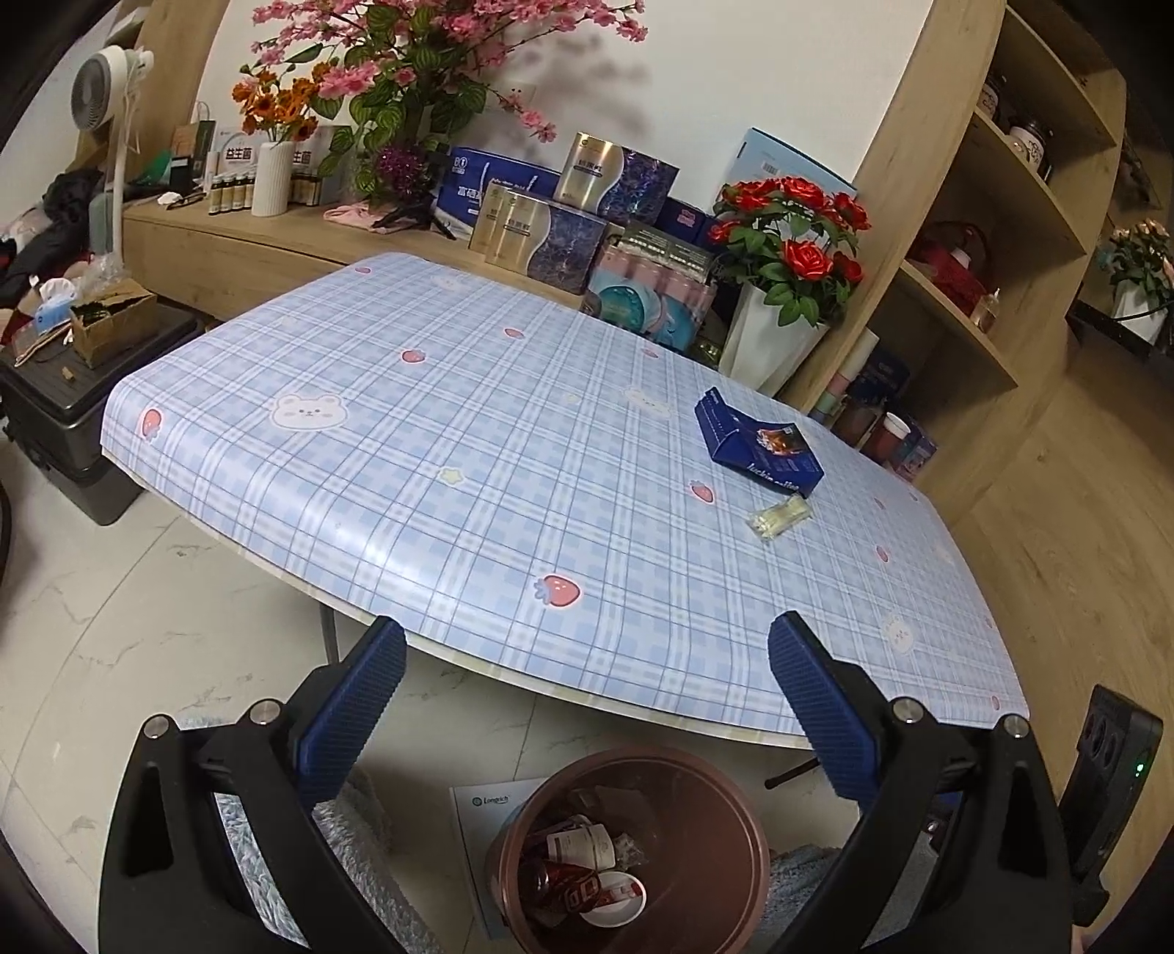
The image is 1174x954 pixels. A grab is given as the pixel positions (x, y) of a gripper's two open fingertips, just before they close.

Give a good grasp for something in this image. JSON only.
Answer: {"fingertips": [[768, 505], [795, 534]]}

